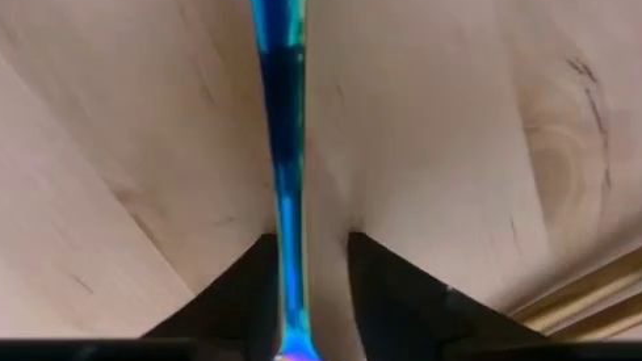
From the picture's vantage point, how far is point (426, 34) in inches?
3.17

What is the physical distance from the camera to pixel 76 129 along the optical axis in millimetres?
89

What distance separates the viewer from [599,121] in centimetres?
9.1

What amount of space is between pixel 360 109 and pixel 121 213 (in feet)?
0.208

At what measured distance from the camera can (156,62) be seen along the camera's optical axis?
8.2 centimetres

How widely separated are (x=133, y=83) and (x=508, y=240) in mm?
93

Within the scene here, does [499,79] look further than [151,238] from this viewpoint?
No

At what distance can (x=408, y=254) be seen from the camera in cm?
10.9

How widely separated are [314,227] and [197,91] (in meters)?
0.043

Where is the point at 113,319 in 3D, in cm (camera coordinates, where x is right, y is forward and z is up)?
(-6.3, 12.2, -4.2)

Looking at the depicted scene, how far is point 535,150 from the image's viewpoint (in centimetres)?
9.4

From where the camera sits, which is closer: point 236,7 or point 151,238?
point 236,7

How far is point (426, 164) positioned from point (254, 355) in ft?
0.182

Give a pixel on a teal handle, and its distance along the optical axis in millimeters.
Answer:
(282, 147), 90 millimeters

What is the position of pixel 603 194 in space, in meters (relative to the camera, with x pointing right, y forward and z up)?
(0.062, 0.101, -0.003)

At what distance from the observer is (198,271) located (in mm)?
112

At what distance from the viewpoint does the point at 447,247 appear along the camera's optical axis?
0.108 metres
